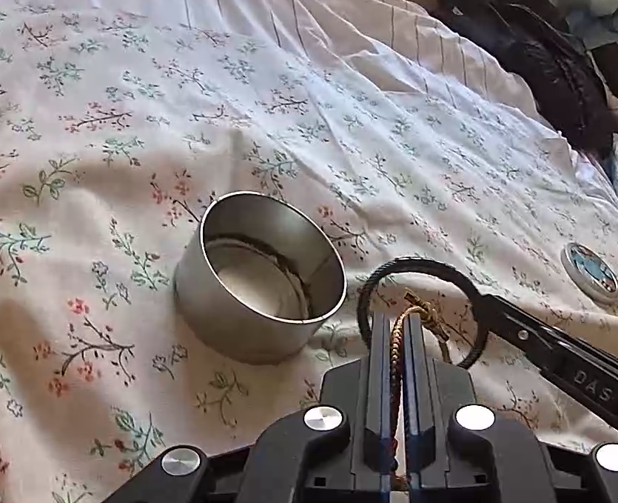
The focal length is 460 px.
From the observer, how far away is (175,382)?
23.5cm

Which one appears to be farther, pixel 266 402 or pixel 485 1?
pixel 485 1

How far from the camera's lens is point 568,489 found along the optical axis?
6.0cm

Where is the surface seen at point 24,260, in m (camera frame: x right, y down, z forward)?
(-0.154, 0.008, 0.210)

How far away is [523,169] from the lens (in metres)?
0.663

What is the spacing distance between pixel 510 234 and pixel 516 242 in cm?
1.2

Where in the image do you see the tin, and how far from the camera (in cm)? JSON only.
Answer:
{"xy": [260, 277], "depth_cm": 31.4}

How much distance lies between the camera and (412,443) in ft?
0.253

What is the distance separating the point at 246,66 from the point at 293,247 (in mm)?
283

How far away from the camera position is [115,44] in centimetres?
39.9

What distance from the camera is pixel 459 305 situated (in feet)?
1.143

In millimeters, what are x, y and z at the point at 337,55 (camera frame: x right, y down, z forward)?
(39, -308, 676)

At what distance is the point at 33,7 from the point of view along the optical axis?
39.4cm

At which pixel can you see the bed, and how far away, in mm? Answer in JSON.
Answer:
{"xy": [21, 146], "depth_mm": 260}

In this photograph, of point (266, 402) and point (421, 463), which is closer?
point (421, 463)

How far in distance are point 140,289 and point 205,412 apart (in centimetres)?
8.1

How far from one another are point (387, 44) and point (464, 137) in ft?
0.878

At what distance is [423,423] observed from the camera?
3.13 inches
